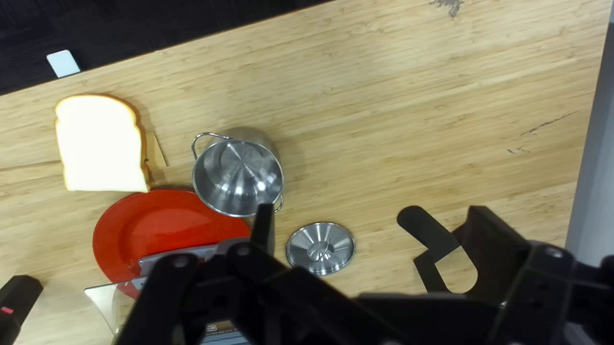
(1) Would you mind estimating how wide the bread slice is?
A. 0.040 m B. 0.110 m C. 0.066 m D. 0.024 m
Solution: B. 0.110 m
(2) Judging by the image, how wide do you think the steel pot is?
A. 0.122 m B. 0.226 m C. 0.776 m D. 0.419 m
Solution: A. 0.122 m
(3) So which is further, the bread slice or the steel lid?
A. the steel lid B. the bread slice
Solution: A. the steel lid
